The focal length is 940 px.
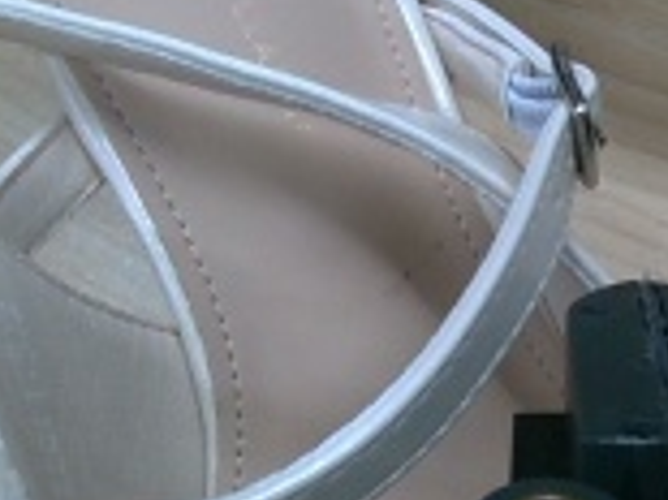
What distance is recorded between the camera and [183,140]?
0.124 meters

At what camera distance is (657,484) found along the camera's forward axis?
0.075 metres

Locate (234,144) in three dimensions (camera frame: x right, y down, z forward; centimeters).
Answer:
(-1.2, -1.3, 12.7)

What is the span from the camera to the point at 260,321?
13.4 centimetres

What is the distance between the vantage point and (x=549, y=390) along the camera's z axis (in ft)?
0.448

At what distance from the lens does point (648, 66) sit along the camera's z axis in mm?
176

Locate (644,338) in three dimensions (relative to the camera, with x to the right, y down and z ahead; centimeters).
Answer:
(3.3, 0.9, 9.6)

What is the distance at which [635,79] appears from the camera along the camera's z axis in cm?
17.5

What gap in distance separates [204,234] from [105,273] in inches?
2.03

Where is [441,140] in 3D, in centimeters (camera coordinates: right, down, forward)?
(1.2, -1.2, 9.9)

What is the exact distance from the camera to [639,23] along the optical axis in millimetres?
182

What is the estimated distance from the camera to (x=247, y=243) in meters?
0.131

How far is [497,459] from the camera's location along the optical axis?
0.446 ft
